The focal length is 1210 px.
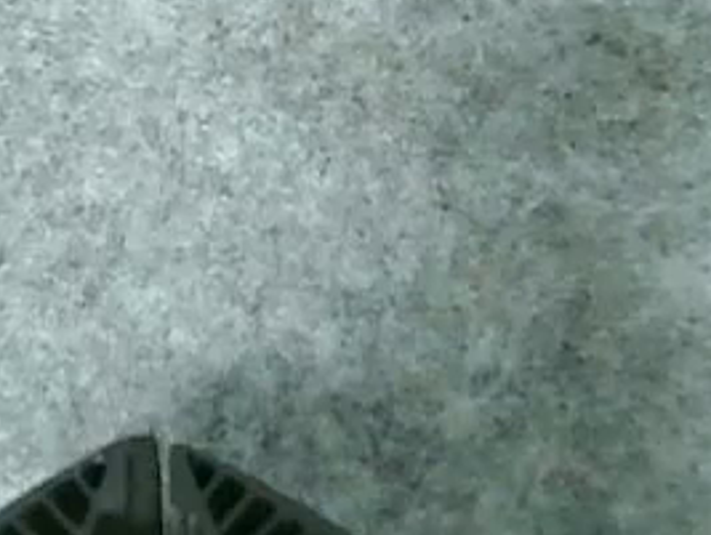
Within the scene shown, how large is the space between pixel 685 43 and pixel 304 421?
7.2cm

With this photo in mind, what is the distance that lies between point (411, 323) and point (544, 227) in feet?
0.07

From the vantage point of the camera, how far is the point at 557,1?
0.17 metres

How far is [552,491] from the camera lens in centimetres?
16.4

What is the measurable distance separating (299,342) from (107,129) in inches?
1.47

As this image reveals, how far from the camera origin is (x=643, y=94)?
0.17 m

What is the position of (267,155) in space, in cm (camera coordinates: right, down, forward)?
(-1.1, -1.4, 15.7)

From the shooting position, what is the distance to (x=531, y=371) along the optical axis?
6.43 inches

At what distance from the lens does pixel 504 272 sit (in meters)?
0.16

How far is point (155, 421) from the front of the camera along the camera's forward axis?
0.16m

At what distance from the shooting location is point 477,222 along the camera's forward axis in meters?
0.16

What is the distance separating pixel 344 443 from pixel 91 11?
0.07m

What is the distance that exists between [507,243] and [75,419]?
0.06m

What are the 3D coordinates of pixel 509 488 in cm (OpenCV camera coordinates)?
(2.0, 2.9, 16.3)

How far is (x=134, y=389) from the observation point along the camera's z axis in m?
0.15

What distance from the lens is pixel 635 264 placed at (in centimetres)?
16.6

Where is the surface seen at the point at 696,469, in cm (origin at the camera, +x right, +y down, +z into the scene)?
(4.5, 2.7, 16.8)

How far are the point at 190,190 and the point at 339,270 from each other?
2.2 cm
